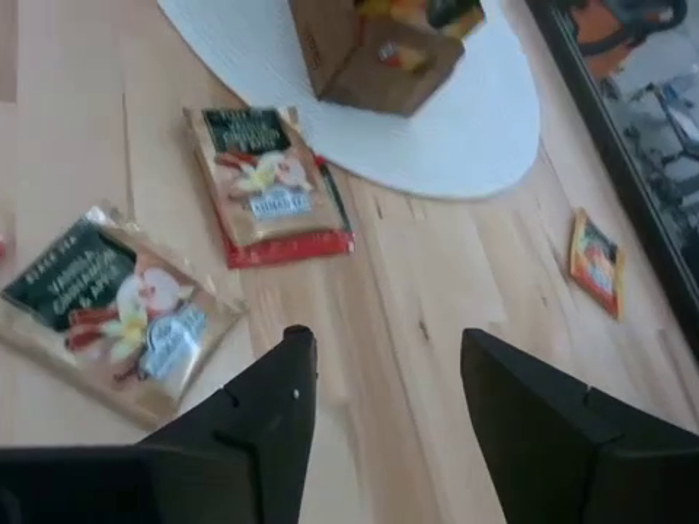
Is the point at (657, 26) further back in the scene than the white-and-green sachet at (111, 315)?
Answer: Yes
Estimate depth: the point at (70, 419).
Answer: 16.3cm
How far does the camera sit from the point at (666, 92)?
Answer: 305.9cm
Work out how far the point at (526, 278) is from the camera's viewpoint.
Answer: 33.4cm
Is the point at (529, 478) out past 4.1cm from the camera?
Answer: Yes
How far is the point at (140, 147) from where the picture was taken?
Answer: 22.0cm
